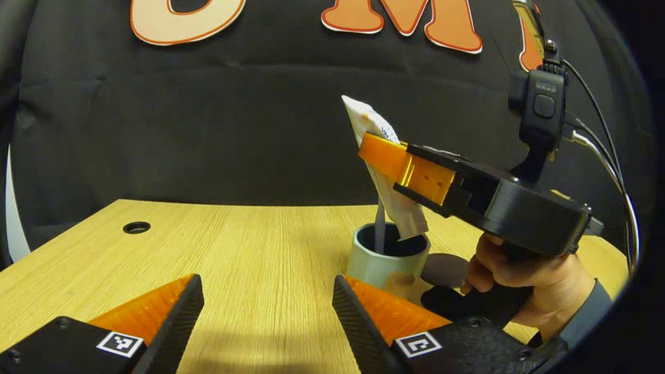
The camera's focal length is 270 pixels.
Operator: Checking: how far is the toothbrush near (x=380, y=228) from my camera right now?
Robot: 29.6 centimeters
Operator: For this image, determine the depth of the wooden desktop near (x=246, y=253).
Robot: 38.6 centimeters
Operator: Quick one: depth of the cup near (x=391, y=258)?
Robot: 23.7 centimeters
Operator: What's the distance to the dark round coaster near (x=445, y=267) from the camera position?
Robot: 37.3 centimeters
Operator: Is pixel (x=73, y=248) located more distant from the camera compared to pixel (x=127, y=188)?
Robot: no
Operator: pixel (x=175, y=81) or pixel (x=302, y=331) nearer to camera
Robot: pixel (x=302, y=331)
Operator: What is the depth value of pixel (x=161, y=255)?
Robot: 33.0 centimeters
